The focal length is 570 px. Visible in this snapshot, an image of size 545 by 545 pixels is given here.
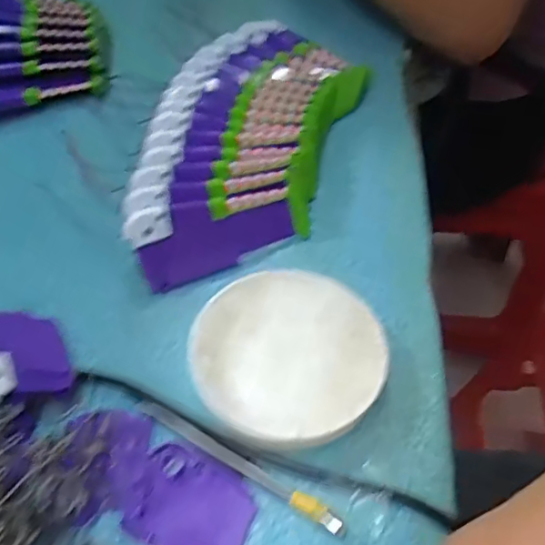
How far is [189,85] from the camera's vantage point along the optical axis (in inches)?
17.17

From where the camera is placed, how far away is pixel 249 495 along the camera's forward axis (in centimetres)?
28.9

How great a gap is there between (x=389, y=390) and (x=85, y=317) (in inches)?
7.41

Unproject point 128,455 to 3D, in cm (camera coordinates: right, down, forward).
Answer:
(-7.6, 9.6, 29.6)

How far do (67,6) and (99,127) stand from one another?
126 millimetres

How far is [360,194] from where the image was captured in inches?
17.16

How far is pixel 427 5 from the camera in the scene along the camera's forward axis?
52.8 centimetres

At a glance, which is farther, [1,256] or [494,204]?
[494,204]

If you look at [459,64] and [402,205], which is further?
[459,64]

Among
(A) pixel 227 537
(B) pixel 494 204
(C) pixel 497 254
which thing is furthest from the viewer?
(C) pixel 497 254

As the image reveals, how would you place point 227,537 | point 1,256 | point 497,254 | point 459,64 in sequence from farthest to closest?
1. point 497,254
2. point 459,64
3. point 1,256
4. point 227,537

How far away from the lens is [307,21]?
2.137 ft

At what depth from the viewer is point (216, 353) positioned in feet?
1.04

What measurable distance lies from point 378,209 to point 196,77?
0.17 meters

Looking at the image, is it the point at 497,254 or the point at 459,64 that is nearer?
the point at 459,64

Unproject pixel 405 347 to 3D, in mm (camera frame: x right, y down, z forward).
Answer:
(80, 45, 346)

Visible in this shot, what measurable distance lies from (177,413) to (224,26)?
1.812 feet

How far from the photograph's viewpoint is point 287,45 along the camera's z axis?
492mm

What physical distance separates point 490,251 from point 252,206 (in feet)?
3.27

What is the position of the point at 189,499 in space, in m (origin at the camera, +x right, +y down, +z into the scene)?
(-0.042, 0.115, 0.286)

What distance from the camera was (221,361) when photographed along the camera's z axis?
0.31 metres

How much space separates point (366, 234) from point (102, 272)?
18.5 centimetres

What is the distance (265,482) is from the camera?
288 mm
